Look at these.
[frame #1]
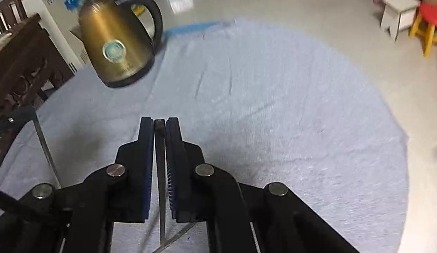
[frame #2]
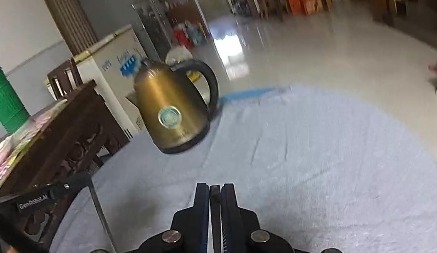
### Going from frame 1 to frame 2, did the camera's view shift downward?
no

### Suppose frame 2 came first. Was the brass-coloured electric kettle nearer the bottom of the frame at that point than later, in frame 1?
yes

